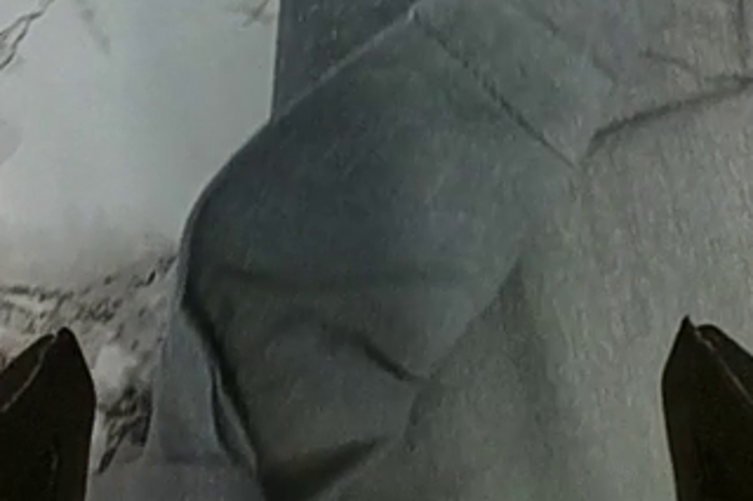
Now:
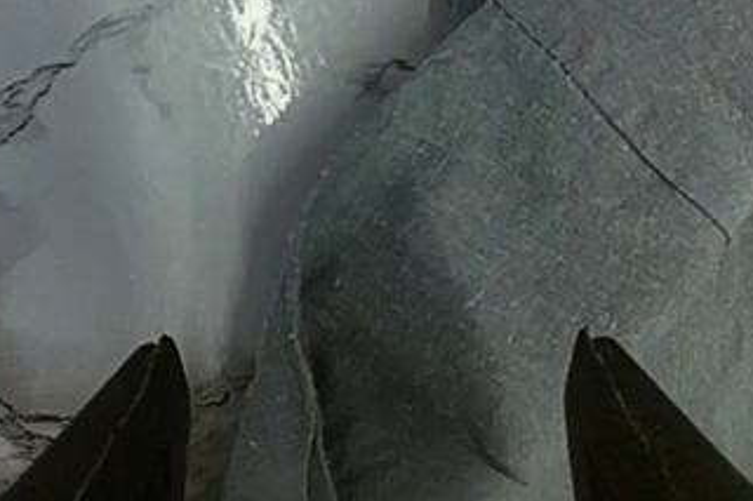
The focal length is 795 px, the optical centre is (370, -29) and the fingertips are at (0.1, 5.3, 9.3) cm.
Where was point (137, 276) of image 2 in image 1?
[85, 167]
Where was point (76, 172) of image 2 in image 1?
[43, 92]
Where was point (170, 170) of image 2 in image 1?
[108, 86]
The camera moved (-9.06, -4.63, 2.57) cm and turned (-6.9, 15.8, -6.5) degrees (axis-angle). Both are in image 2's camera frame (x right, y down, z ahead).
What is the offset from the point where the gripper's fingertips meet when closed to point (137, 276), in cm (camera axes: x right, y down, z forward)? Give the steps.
Match in image 1: (85, 167)
Lens distortion: large, but it mostly cancels out here
With the camera's turn undone = (85, 167) rotated by (6.9, -15.8, 6.5) degrees = (-206, 39)
Parallax in x = -206 − 137 = -343 px
Pixels from centre = -206 − 370 = -576 px
Depth = (focal length × move right − pixels from centre × move ahead) ÷ parallax = (795 × (-9.06) − (-576) × 2.57) ÷ (-343) = (-7202.7 − (-1480.32)) ÷ (-343) = -5722.38 ÷ (-343) = 16.7 cm
Right of the camera ≈ -5.3 cm
Down from the camera ≈ 7.0 cm
Offset = (right, down, depth) − fingertips = (-5.3, 7.0, 16.7) − (0.1, 5.3, 9.3) = (-5.4, 1.7, 7.4) cm
Would the fingertips close on that exact spot? no
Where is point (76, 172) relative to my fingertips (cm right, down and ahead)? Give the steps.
Match in image 1: (43, 92)
Lens distortion: large, but it mostly cancels out here
With the camera's turn undone = (43, 92) rotated by (6.9, -15.8, 6.5) degrees = (-258, -50)
Parallax in x = -258 − 76 = -334 px
Pixels from centre = -258 − 370 = -628 px
Depth = (focal length × move right − pixels from centre × move ahead) ÷ parallax = (795 × (-9.06) − (-628) × 2.57) ÷ (-334) = (-7202.7 − (-1613.96)) ÷ (-334) = -5588.74 ÷ (-334) = 16.7 cm
Right of the camera ≈ -6.6 cm
Down from the camera ≈ 4.5 cm
Offset = (right, down, depth) − fingertips = (-6.6, 4.5, 16.7) − (0.1, 5.3, 9.3) = (-6.7, -0.8, 7.4) cm
Would the fingertips close on that exact spot? no
